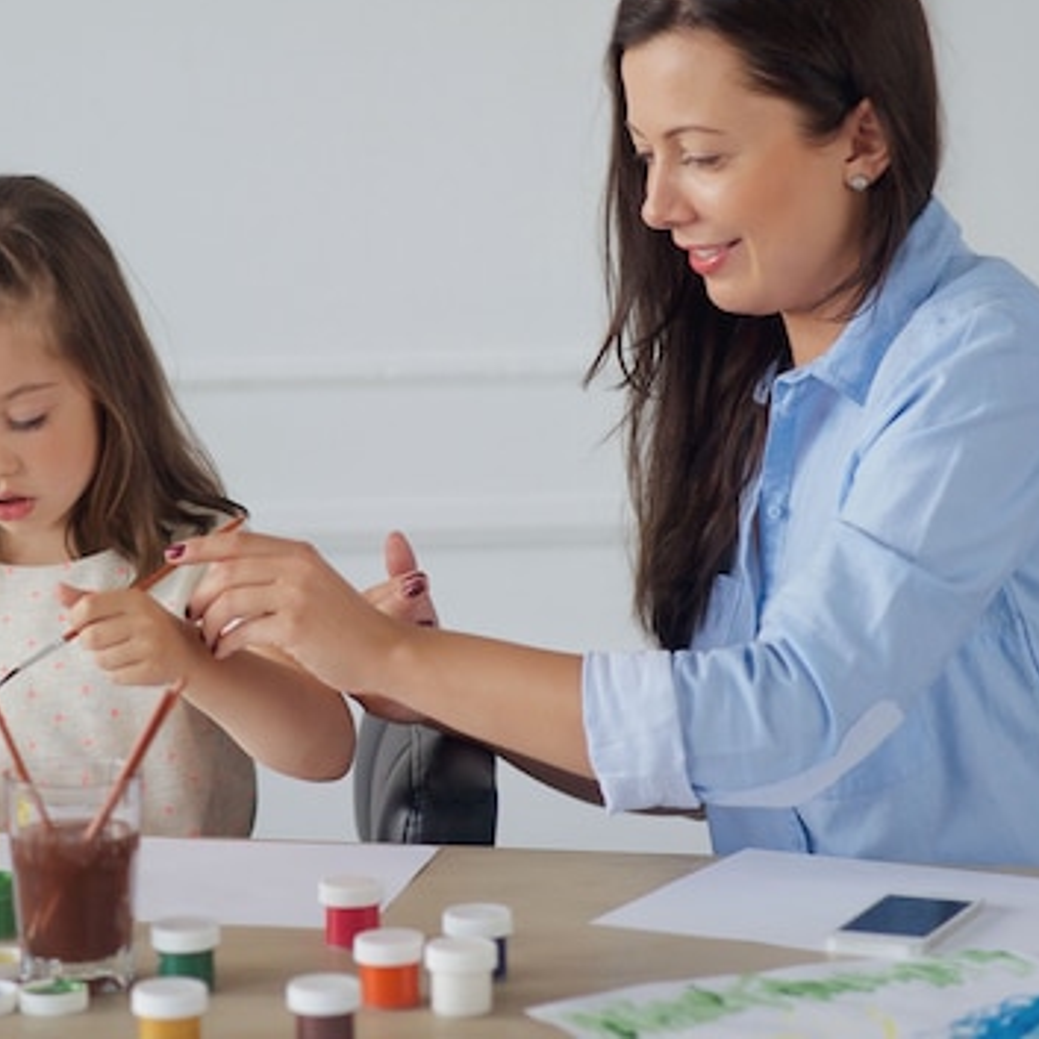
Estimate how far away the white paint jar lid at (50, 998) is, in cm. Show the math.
Edge pixels: (18, 1000), (89, 996)
Physical span: about 3.7 cm
Apparent span = sqrt((89 - 18)^2 + (1000 - 996)^2) = 71 px
Focal length: about 4040 px
Depth = focal length * physical span / apparent span = 4040 * 3.7 / 71 = 210.5 cm
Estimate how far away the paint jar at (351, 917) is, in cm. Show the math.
Edge pixels: (347, 875), (347, 951)
Physical span: about 4.1 cm
Apparent span = 951 - 875 = 76 px
Depth = focal length * physical span / apparent span = 4040 * 4.1 / 76 = 217.9 cm
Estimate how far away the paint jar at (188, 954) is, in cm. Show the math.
Edge pixels: (209, 919), (209, 992)
Physical span: about 3.9 cm
Apparent span = 992 - 919 = 73 px
Depth = focal length * physical span / apparent span = 4040 * 3.9 / 73 = 215.8 cm
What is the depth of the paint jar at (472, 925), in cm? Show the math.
Edge pixels: (497, 902), (497, 980)
Physical span: about 4.1 cm
Apparent span = 980 - 902 = 78 px
Depth = focal length * physical span / apparent span = 4040 * 4.1 / 78 = 212.4 cm
